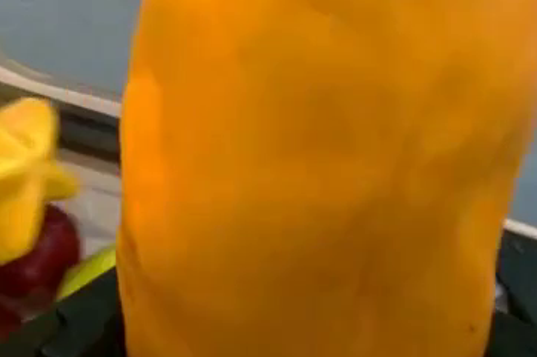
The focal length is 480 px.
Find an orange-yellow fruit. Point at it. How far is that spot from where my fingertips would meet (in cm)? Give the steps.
Where the fingertips would meet: pixel (257, 268), depth ≈ 10.9 cm
Orange-yellow fruit: pixel (331, 171), depth ≈ 5.4 cm
Ahead = object depth - fingertip depth = 5.4 - 10.9 = -5.5 cm
Right of the fingertips ≈ 0.3 cm
Down from the fingertips ≈ -2.0 cm
Straight-line distance = √(ahead² + right² + down²) = √((-5.5)² + 0.3² + (-2.0)²) = 5.9 cm
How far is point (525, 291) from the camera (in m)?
0.296
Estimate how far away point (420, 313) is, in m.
0.061
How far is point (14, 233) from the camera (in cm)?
16.6
